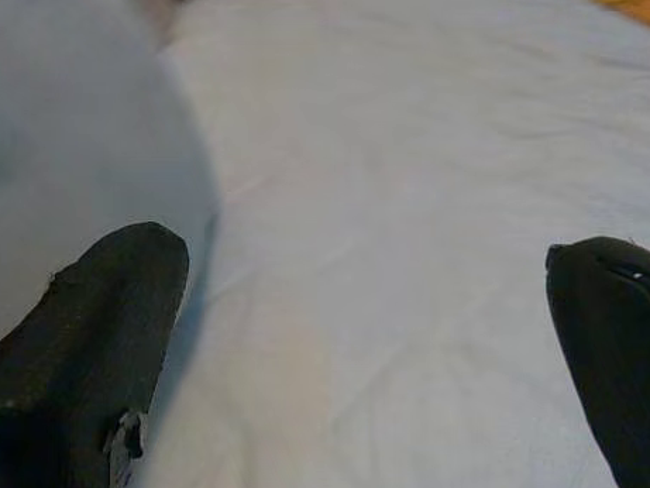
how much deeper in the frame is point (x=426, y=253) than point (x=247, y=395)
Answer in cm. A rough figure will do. 10cm
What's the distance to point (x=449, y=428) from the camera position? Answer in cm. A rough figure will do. 32cm
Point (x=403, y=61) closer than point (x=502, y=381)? no
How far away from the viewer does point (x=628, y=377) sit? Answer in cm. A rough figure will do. 8cm
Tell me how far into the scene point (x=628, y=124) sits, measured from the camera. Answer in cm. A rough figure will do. 59cm
